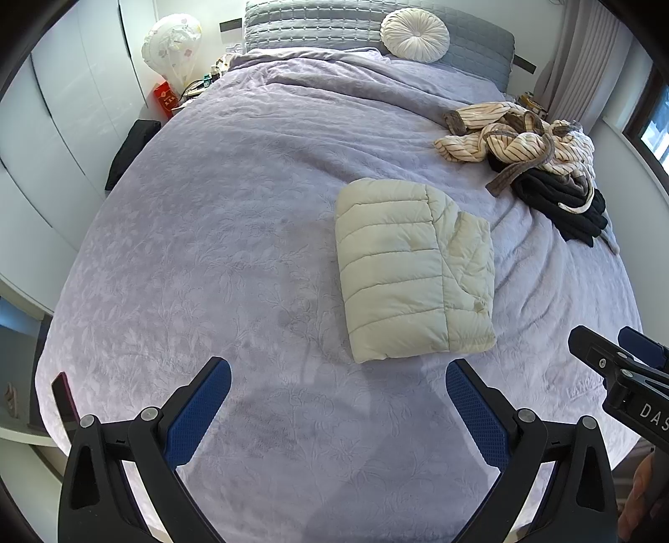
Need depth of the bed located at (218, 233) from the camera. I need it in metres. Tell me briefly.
Depth: 0.455m.
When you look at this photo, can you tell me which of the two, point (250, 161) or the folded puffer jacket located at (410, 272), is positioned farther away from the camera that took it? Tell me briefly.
Looks like point (250, 161).
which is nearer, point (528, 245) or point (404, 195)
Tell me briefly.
point (404, 195)
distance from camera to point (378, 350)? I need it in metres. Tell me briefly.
Estimated at 0.312m.
